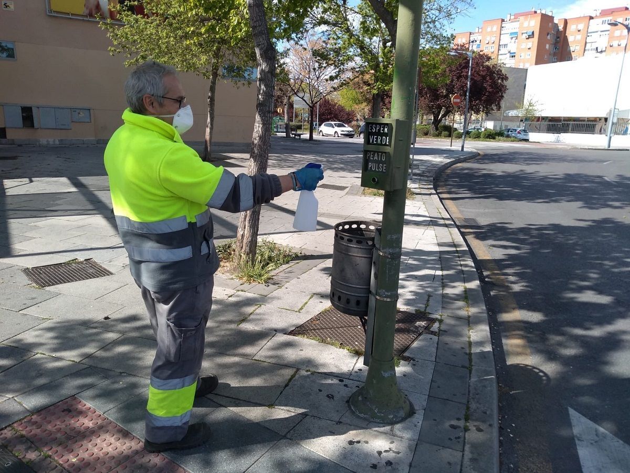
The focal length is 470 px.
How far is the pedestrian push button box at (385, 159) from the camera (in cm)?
256.2
